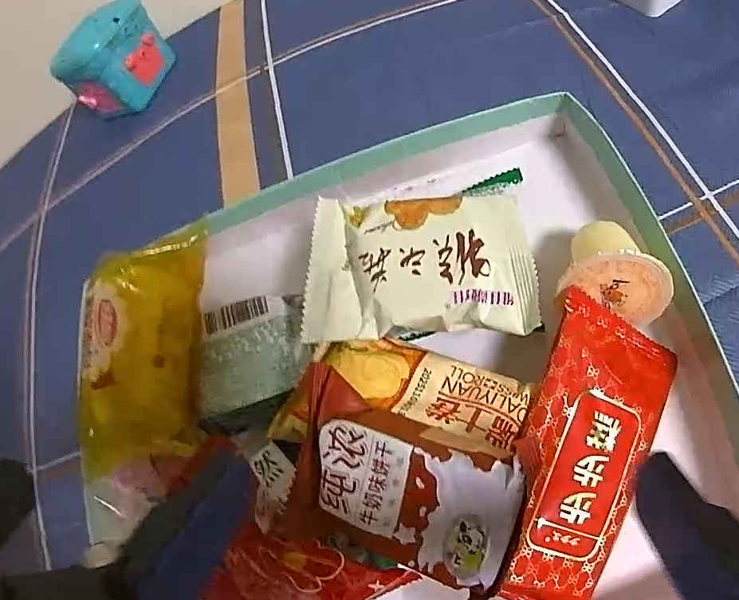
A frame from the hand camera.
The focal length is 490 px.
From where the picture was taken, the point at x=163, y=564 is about 2.7in away.
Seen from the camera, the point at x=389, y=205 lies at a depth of 7.9in.
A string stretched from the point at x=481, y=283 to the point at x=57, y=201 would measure 15.2in.
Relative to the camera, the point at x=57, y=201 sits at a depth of 14.5in.
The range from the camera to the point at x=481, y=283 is 6.8in.
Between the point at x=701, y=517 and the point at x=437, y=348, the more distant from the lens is the point at x=437, y=348.
